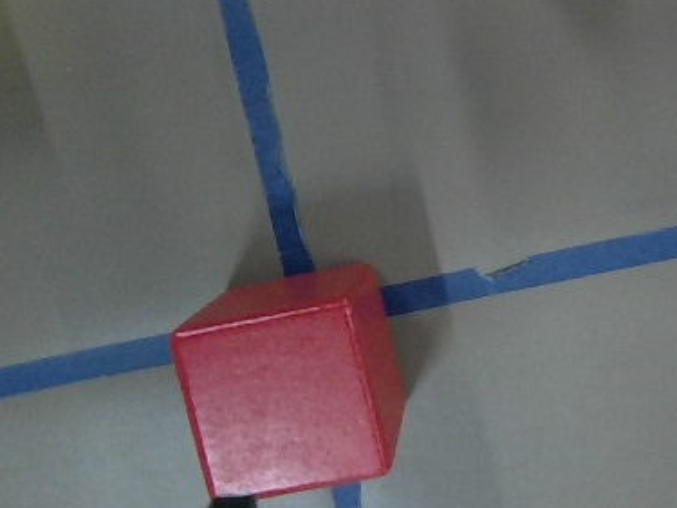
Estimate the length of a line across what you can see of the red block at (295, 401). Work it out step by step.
True size ≈ 6.0 cm
Opposite edges: (268, 283), (315, 487)
Size in pixels = √((315 - 268)² + (487 - 283)²) = 209 px
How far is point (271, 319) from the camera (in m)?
0.216
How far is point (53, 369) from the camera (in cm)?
27.0
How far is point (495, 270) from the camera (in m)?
0.262
